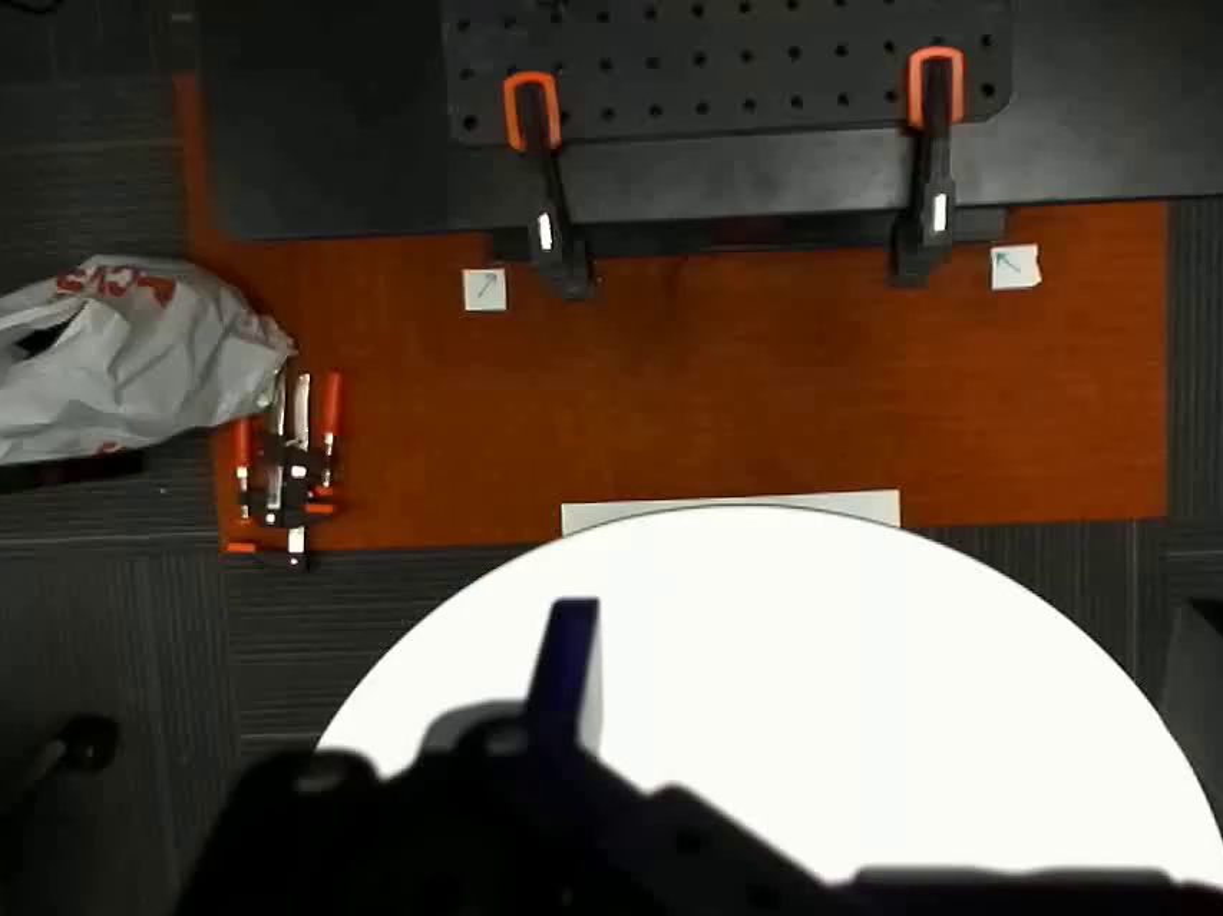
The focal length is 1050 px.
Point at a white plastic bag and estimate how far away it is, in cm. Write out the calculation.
Location: (103, 366)
Opposite edges: (65, 272), (112, 451)
Size in the image = √((112 - 65)² + (451 - 272)²) = 185 px
Actual size ≈ 21.4 cm
Distance from the camera = focal length · actual size / size in the image = 1050 · 21.4 / 185 = 121.5 cm
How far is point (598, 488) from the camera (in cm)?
134.4
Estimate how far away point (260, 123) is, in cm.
59.6
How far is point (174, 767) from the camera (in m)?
1.42
